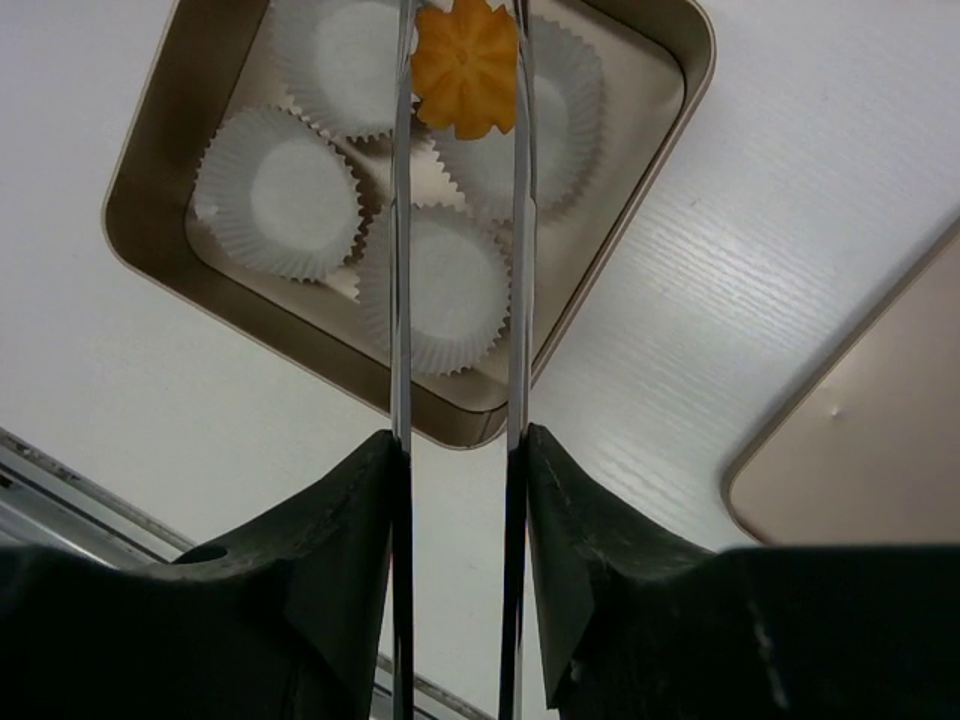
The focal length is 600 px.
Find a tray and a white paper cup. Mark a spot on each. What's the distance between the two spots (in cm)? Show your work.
Tray: pixel (215, 68), depth ≈ 25.0 cm
White paper cup: pixel (275, 195), depth ≈ 27.5 cm
Gap in the image plane ≈ 5.1 cm
Depth gap = 27.5 − 25.0 = 2.5 cm
Total distance = √(gap in the image plane² + depth gap²) = √(5.1² + 2.5²) = 5.7 cm
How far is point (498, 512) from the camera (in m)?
0.303
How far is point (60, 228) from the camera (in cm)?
29.6
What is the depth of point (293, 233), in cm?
27.7
